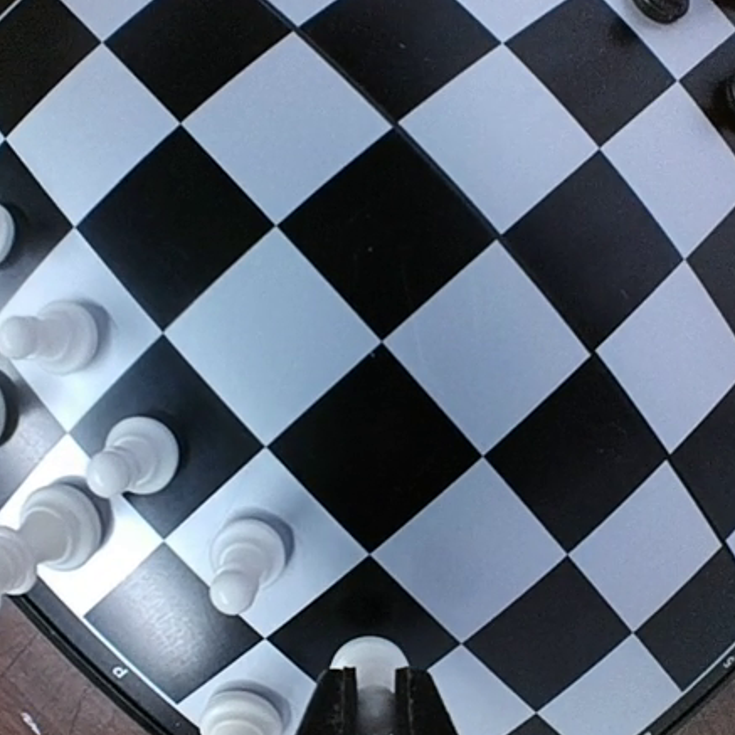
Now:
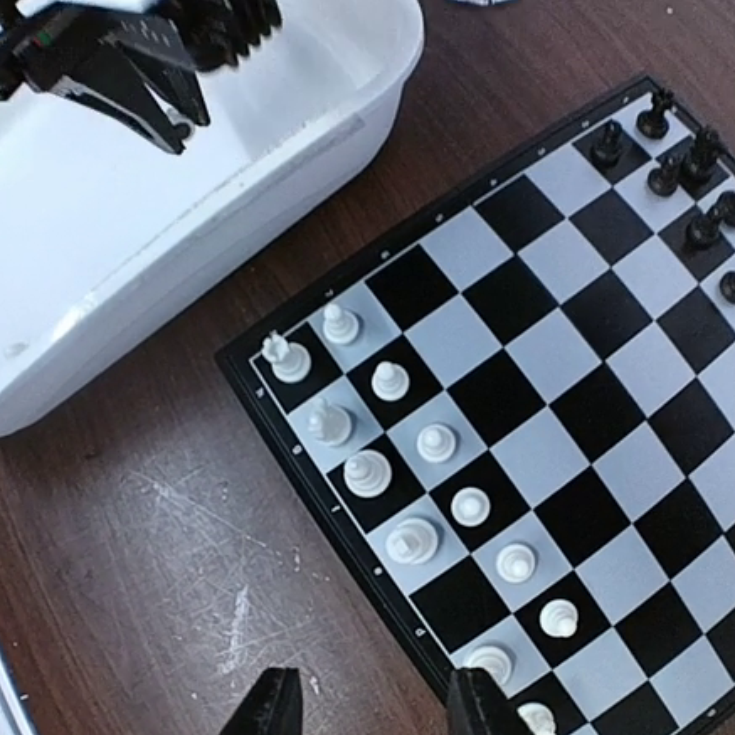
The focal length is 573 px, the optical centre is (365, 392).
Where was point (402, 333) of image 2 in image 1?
[5, 141]
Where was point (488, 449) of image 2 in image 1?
[163, 334]
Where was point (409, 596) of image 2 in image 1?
[86, 619]
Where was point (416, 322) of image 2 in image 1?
[27, 113]
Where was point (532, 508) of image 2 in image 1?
[266, 444]
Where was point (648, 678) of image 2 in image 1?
[535, 711]
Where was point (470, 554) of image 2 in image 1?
[164, 541]
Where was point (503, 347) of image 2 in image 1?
[181, 123]
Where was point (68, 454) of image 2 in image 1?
out of view
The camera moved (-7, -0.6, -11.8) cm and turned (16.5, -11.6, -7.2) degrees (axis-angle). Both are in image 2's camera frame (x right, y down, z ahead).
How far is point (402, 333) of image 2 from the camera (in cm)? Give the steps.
In image 1: (5, 141)
Lens distortion: too large to triangulate
Depth by eye: about 25.1 cm
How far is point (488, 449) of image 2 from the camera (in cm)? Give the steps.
In image 1: (163, 334)
Lens distortion: too large to triangulate
Depth by eye: about 23.5 cm
